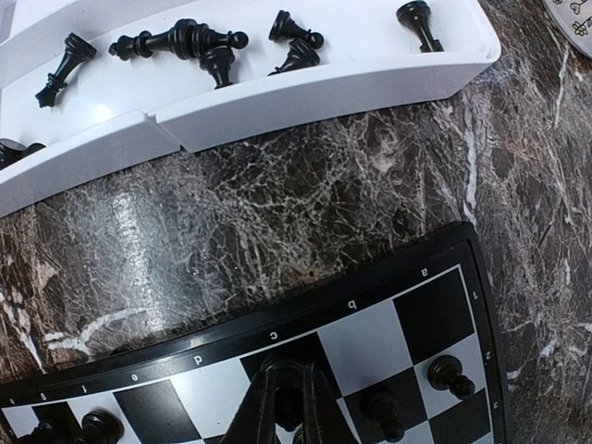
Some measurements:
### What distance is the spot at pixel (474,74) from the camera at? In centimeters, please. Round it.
11 cm

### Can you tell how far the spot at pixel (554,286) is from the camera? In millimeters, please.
134 mm

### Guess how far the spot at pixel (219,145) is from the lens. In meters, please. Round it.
0.13 m

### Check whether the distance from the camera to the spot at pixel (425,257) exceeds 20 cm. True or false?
False

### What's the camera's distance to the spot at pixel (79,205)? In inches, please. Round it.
5 in

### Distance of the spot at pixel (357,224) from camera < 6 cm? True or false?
False

